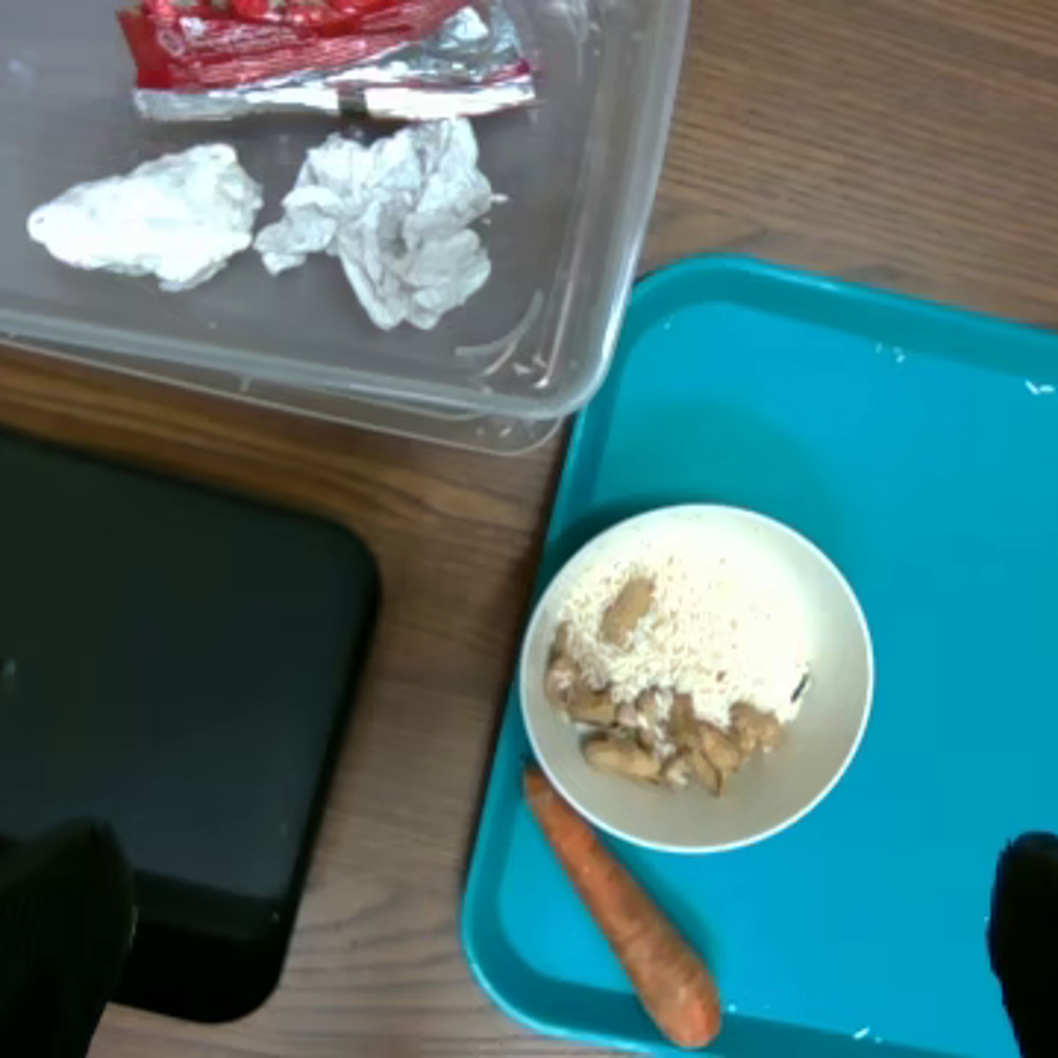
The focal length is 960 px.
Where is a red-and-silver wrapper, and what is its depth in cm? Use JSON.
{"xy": [401, 60], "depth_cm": 30.7}
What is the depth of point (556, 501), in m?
0.35
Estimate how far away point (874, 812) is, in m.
0.38
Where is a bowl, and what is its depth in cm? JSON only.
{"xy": [674, 821], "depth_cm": 33.8}
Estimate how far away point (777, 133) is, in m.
0.35
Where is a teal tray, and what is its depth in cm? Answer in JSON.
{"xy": [1041, 483], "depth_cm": 36.8}
